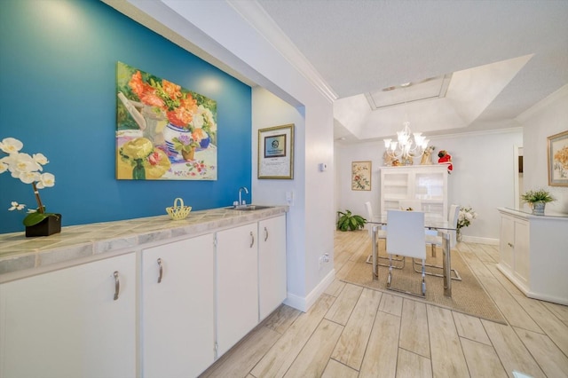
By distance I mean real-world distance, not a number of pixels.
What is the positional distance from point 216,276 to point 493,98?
4069mm

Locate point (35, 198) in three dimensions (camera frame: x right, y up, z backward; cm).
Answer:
(-128, -5, -103)

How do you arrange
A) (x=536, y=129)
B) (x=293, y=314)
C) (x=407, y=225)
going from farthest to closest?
1. (x=536, y=129)
2. (x=407, y=225)
3. (x=293, y=314)

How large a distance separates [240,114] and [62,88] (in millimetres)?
1459

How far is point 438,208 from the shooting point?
4.59 meters

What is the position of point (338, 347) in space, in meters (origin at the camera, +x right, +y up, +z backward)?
(0.45, -1.30, -1.64)

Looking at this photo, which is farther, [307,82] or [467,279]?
[467,279]

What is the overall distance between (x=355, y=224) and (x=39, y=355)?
18.0 feet

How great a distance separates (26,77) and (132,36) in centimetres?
72

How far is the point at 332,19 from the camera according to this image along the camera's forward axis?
4.78ft

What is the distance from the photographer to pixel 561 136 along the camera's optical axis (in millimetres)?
2426

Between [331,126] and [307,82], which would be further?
[331,126]

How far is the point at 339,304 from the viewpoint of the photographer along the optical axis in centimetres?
222

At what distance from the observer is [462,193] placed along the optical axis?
452 centimetres

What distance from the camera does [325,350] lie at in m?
1.61

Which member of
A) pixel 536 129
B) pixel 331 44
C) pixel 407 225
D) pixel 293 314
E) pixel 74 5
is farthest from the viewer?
pixel 536 129

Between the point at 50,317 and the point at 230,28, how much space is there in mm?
1706

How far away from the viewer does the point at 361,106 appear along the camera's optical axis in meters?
4.32

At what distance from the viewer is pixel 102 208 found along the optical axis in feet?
4.42

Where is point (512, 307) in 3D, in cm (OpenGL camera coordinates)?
(242, -125, -212)

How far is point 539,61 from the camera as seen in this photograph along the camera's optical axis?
6.29 ft

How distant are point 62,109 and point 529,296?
15.0 feet
